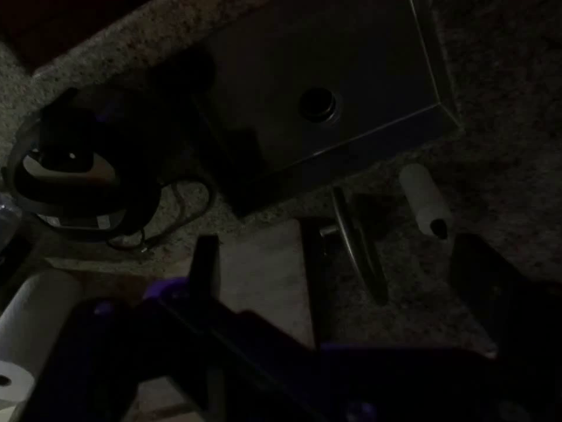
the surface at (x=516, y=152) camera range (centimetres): 91.9
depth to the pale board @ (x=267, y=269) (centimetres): 93.0
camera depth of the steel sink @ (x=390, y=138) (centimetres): 99.3
